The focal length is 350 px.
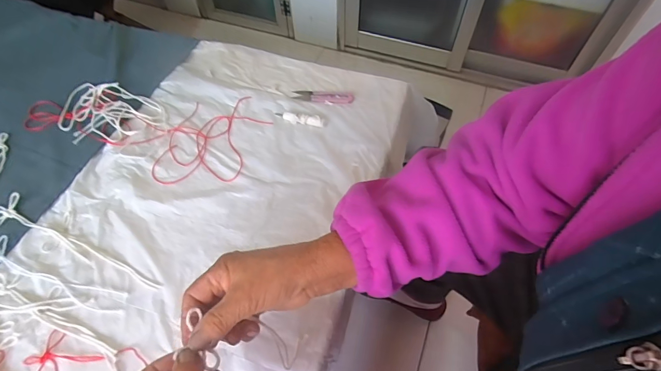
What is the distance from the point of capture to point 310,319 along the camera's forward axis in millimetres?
391

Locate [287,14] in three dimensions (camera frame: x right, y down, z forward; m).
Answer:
(-0.163, -0.653, 1.348)

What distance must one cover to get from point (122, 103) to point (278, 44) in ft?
3.313

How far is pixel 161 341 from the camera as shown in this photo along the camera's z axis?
1.253ft

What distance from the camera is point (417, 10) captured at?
1.266 metres

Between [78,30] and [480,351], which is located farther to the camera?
[78,30]

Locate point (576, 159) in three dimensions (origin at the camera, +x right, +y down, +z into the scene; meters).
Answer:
(0.174, -0.018, 0.249)

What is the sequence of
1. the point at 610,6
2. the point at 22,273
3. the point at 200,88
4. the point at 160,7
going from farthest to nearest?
the point at 160,7
the point at 610,6
the point at 200,88
the point at 22,273

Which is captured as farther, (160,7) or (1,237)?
(160,7)

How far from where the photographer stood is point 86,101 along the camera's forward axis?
1.912ft

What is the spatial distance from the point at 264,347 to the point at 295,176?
0.223 m

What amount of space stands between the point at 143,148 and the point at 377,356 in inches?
23.59

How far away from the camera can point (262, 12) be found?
63.92 inches

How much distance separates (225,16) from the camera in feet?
4.845

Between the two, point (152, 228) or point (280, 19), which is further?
point (280, 19)

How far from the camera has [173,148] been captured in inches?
21.08

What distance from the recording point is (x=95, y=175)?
0.508 meters

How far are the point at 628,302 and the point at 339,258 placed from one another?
19.6 centimetres

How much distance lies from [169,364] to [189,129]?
375 mm

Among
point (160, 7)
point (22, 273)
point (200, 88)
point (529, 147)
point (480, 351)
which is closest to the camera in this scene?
point (529, 147)

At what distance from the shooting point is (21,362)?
1.222 ft

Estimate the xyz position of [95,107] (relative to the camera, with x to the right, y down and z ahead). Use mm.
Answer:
(-384, -128, 577)

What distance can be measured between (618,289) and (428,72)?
1257 millimetres
